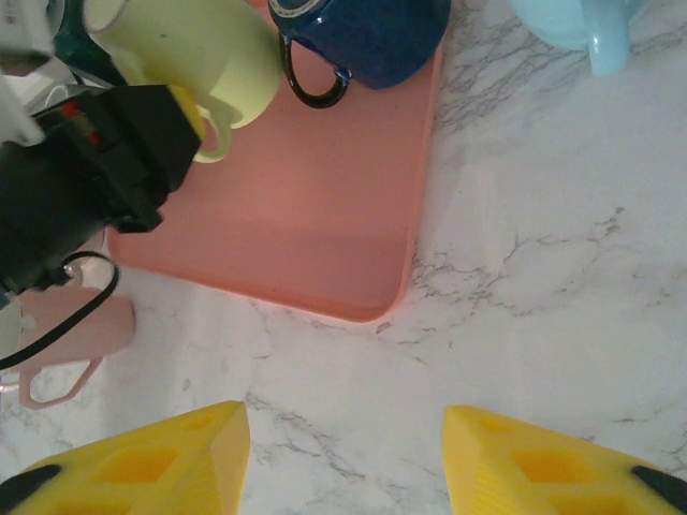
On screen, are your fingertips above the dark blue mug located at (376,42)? no
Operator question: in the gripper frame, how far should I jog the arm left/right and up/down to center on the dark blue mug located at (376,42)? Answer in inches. 0.7 right, then 3.4 up
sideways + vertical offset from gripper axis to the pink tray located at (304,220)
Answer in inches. 1.4 left, then 1.6 down
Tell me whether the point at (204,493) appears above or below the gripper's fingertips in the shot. below
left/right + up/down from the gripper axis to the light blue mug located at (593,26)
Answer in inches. 3.6 right, then 3.4 up
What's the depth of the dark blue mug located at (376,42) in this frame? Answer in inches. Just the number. 10.0
